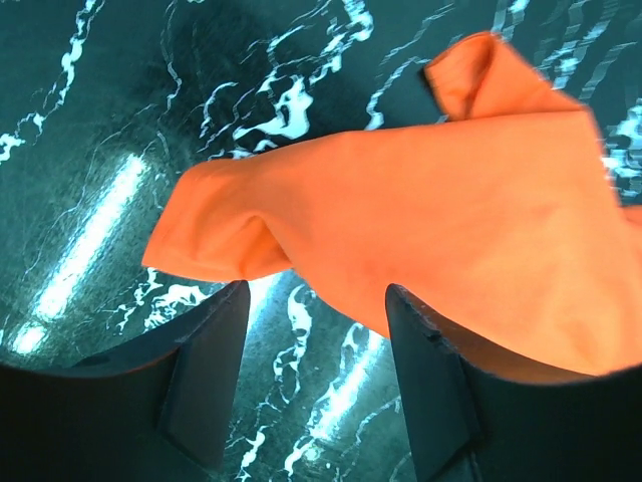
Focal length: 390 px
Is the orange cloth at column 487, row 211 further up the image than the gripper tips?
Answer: Yes.
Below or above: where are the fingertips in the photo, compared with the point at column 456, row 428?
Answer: Above.
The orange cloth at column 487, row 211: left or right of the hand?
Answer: Right.
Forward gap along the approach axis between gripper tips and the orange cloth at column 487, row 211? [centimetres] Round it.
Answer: 12 centimetres.
